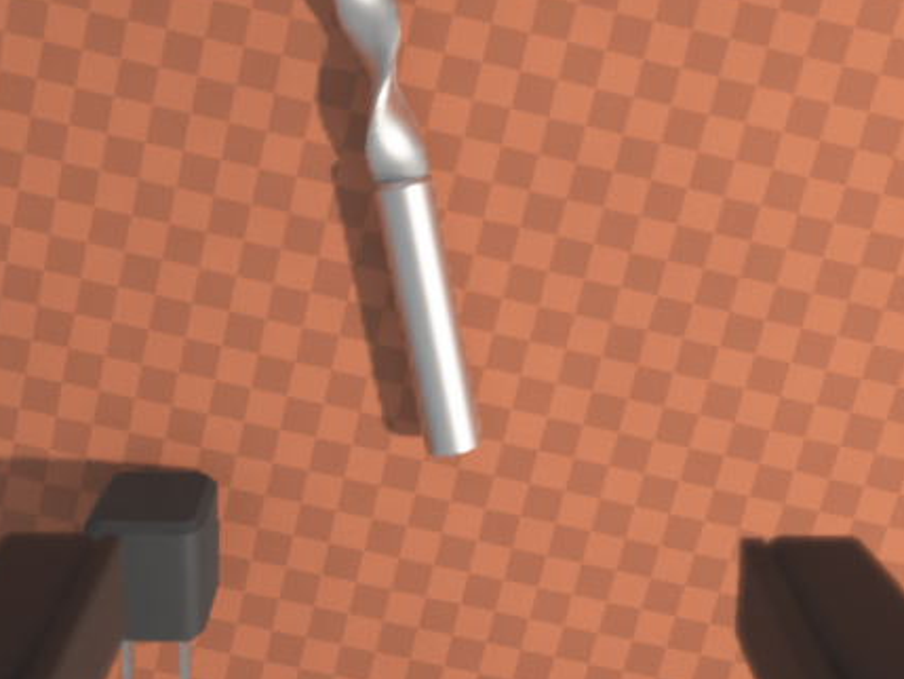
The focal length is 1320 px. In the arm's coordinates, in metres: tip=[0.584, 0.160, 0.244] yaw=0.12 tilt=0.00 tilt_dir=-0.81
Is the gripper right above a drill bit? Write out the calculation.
Drill bit: at (395, 142)
Where the gripper would land: (430, 205)
Offset right in the image ~ -0.007 m
Offset up in the image ~ 0.013 m
Image right, in the arm's axes = (cos(yaw), sin(yaw)) = (cos(0.12), sin(0.12)) = (0.993, 0.120)
Image up, in the arm's axes = (-sin(yaw), cos(yaw)) = (-0.120, 0.993)
Move = offset right * image right + offset up * image up = -0.007 * (0.993, 0.120) + 0.013 * (-0.120, 0.993) = (-0.009, 0.012) m
Goal = tip + move = (0.584, 0.160) + (-0.009, 0.012) = (0.575, 0.172) m
Length of the move = sqrt((-0.009)**2 + 0.012**2) = 0.015 m
Lined up (within 0.02 m)? 0.015 < 0.02, so yes
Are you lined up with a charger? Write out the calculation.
Charger: at (163, 555)
Where the gripper would land: (430, 205)
Offset right in the image ~ -0.055 m
Offset up in the image ~ -0.070 m
Image right, in the arm's axes = (cos(yaw), sin(yaw)) = (cos(0.12), sin(0.12)) = (0.993, 0.120)
Image up, in the arm's axes = (-sin(yaw), cos(yaw)) = (-0.120, 0.993)
Move = offset right * image right + offset up * image up = -0.055 * (0.993, 0.120) + (-0.070) * (-0.120, 0.993) = (-0.046, -0.076) m
Goal = tip + move = (0.584, 0.160) + (-0.046, -0.076) = (0.538, 0.084) m
Length of the move = sqrt((-0.046)**2 + (-0.076)**2) = 0.089 m
Lined up (within 0.02 m)? 0.089 >= 0.02, so no
